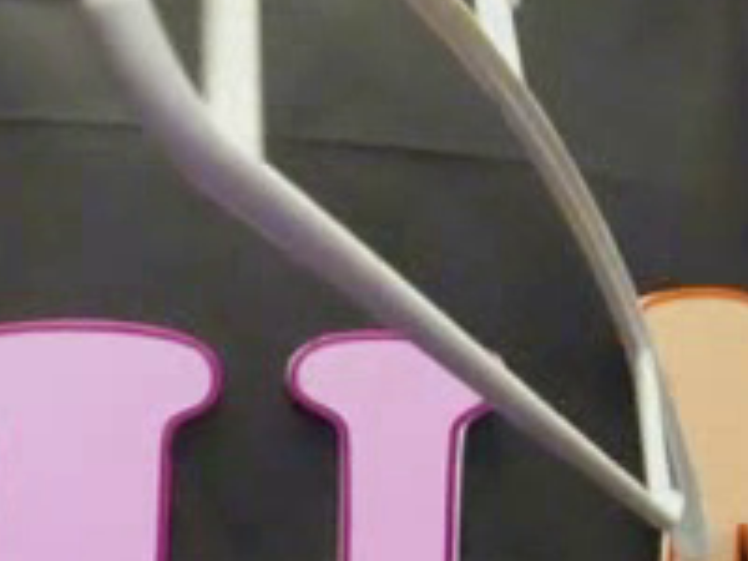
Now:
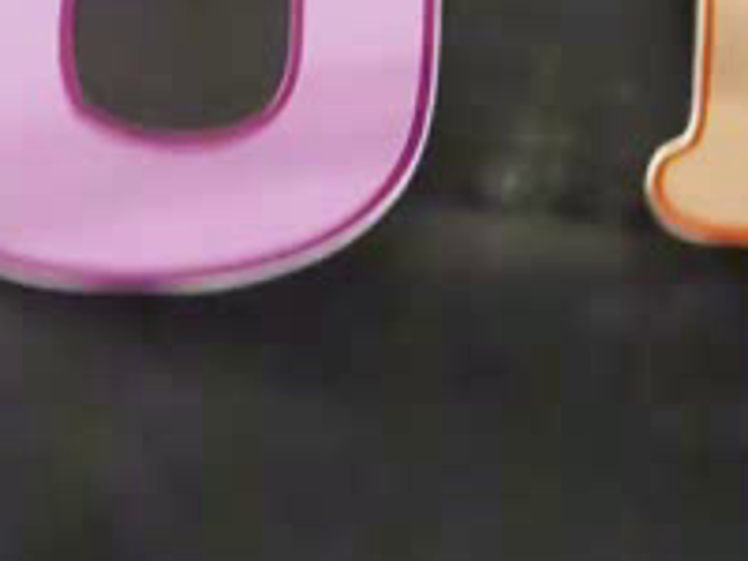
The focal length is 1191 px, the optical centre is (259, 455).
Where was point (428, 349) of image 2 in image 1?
out of view
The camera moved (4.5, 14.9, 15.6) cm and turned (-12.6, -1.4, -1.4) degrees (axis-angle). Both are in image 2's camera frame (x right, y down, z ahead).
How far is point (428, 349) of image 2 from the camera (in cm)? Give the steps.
Match in image 1: out of view, so can't triangulate
Estimated depth ≈ 51.7 cm
